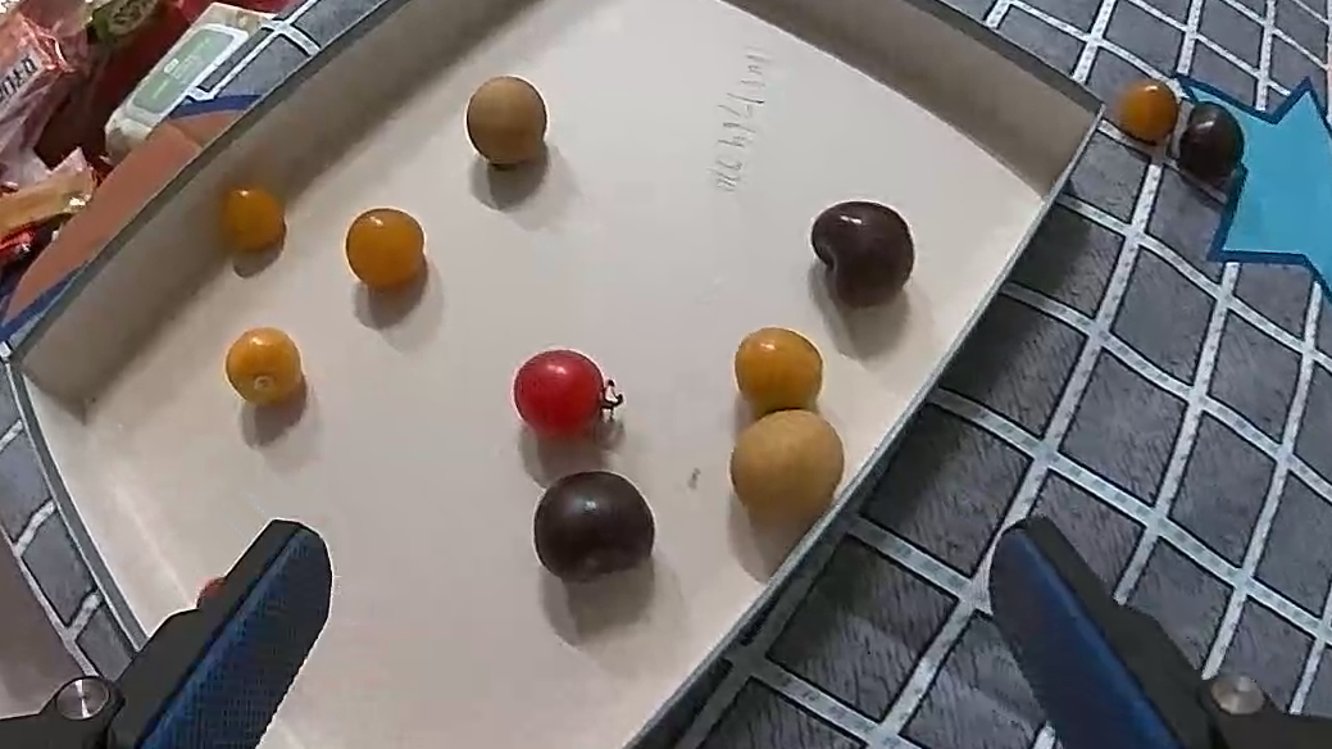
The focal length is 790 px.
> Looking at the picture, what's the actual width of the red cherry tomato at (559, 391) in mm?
I'd put it at 23 millimetres.
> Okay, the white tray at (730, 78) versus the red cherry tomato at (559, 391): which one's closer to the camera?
The red cherry tomato is nearer.
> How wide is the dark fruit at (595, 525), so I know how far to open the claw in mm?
Approximately 27 millimetres.
